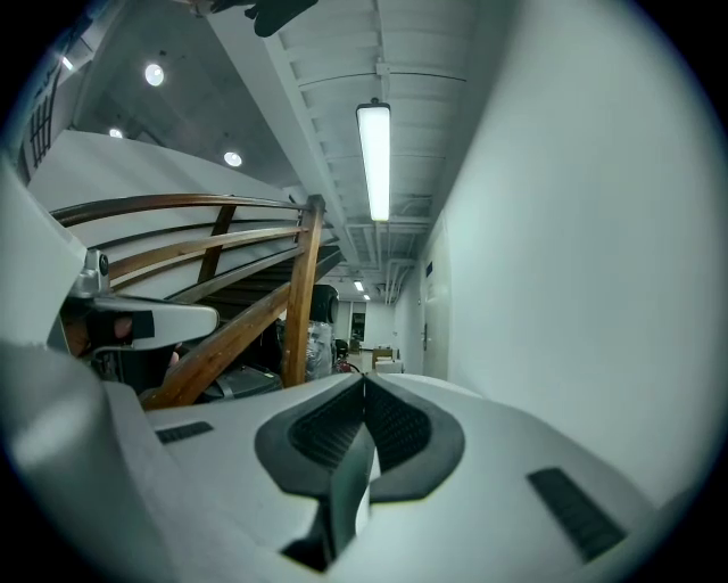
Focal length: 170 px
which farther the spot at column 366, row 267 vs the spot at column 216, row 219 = the spot at column 366, row 267
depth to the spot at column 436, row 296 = 1.57 m
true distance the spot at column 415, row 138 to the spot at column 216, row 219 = 2.35 m
